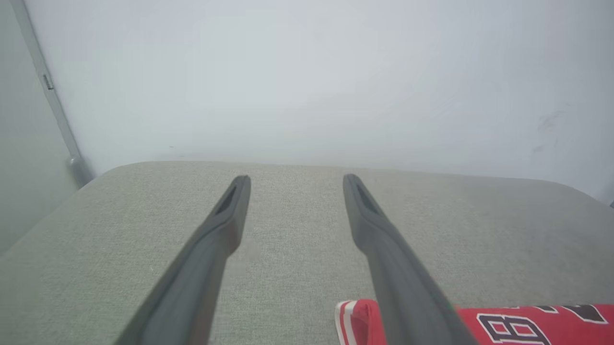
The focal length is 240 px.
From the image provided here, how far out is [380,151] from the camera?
27.10 inches

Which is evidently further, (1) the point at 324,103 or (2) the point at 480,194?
(1) the point at 324,103

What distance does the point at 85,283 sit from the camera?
0.757ft

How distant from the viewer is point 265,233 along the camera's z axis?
30.9 centimetres

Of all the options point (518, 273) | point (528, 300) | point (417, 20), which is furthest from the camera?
point (417, 20)

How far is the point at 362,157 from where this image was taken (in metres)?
0.697

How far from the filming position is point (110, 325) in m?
0.200

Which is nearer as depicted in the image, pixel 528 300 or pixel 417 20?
pixel 528 300

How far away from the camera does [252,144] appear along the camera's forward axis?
2.185ft

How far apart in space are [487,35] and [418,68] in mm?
180

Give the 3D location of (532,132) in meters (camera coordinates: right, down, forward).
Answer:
(0.680, -0.099, 0.681)

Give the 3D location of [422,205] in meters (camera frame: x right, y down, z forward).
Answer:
(0.196, 0.068, 0.396)

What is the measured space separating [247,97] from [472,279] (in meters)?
0.571

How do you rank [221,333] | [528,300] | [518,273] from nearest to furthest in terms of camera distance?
[221,333], [528,300], [518,273]

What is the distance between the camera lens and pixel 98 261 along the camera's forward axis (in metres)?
0.253

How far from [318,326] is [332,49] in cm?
54.5

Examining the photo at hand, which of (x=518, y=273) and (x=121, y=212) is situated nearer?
(x=518, y=273)

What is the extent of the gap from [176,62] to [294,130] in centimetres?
33.2

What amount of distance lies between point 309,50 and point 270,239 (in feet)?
1.472

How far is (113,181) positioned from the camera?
15.56 inches

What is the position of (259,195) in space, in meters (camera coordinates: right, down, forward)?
(-0.076, 0.049, 0.383)

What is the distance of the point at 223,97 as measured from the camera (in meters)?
0.601

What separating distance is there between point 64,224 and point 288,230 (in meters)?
0.304
